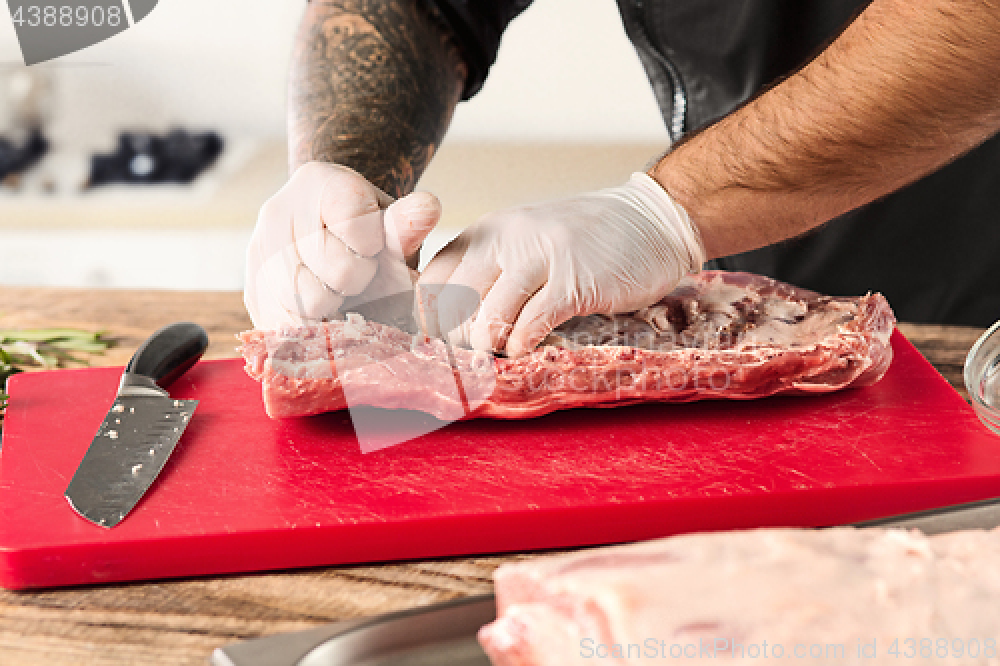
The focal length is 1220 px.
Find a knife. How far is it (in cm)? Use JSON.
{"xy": [137, 427], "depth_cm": 72.9}
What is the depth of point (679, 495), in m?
0.683
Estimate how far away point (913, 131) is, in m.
0.800
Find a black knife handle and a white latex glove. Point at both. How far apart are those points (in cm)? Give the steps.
Black knife handle: pixel (169, 353), depth ≈ 80.0 cm
White latex glove: pixel (567, 263), depth ≈ 77.0 cm
Gap across the image ≈ 26.5 cm
Depth gap = 80.0 − 77.0 = 3.0 cm
Total distance = √(gap across the image² + depth gap²) = √(26.5² + 3.0²) = 26.7 cm
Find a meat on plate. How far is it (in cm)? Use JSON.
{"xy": [589, 357], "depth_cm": 74.9}
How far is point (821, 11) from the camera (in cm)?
103.9
